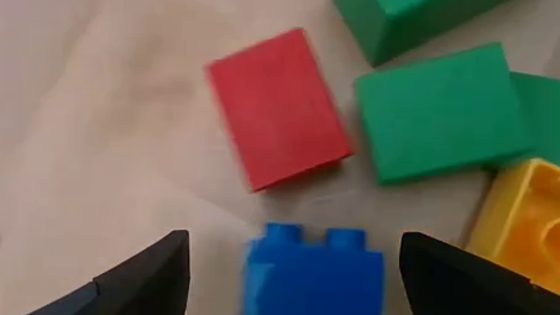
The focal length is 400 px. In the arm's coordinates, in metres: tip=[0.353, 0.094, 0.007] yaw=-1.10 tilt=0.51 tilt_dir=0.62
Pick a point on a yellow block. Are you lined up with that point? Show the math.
Yellow block: pixel (559, 239)
Where the gripper would land: (296, 256)
Gap right in the image ≈ 0.064 m
Gap up in the image ≈ 0.004 m
Image right, in the arm's axes = (cos(yaw), sin(yaw)) = (cos(-1.10), sin(-1.10)) = (0.454, -0.891)
Image up, in the arm's axes = (-sin(yaw), cos(yaw)) = (0.891, 0.454)
Move = gap right × image right + gap up × image up = 0.064 × (0.454, -0.891) + 0.004 × (0.891, 0.454) = (0.033, -0.055) m
Goal = tip + move = (0.353, 0.094) + (0.033, -0.055) = (0.386, 0.039) m
Length of the move = √(0.033² + (-0.055)²) = 0.064 m
Lined up (within 0.02 m)? 0.064 ≥ 0.02, so no
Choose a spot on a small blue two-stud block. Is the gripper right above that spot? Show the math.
Small blue two-stud block: pixel (310, 284)
Where the gripper would land: (296, 256)
Gap right in the image ≈ 0.003 m
Gap up in the image ≈ -0.006 m
Image right, in the arm's axes = (cos(yaw), sin(yaw)) = (cos(-1.10), sin(-1.10)) = (0.454, -0.891)
Image up, in the arm's axes = (-sin(yaw), cos(yaw)) = (0.891, 0.454)
Move = gap right × image right + gap up × image up = 0.003 × (0.454, -0.891) + (-0.006) × (0.891, 0.454) = (-0.004, -0.005) m
Goal = tip + move = (0.353, 0.094) + (-0.004, -0.005) = (0.349, 0.089) m
Length of the move = √((-0.004)² + (-0.005)²) = 0.006 m
Lined up (within 0.02 m)? 0.006 < 0.02, so yes
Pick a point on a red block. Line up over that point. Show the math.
Red block: pixel (278, 106)
Where the gripper would land: (296, 256)
Gap right in the image ≈ -0.004 m
Gap up in the image ≈ 0.040 m
Image right, in the arm's axes = (cos(yaw), sin(yaw)) = (cos(-1.10), sin(-1.10)) = (0.454, -0.891)
Image up, in the arm's axes = (-sin(yaw), cos(yaw)) = (0.891, 0.454)
Move = gap right × image right + gap up × image up = -0.004 × (0.454, -0.891) + 0.040 × (0.891, 0.454) = (0.034, 0.022) m
Goal = tip + move = (0.353, 0.094) + (0.034, 0.022) = (0.387, 0.116) m
Length of the move = √(0.034² + 0.022²) = 0.040 m
Lined up already (within 0.02 m)? 0.040 ≥ 0.02, so no
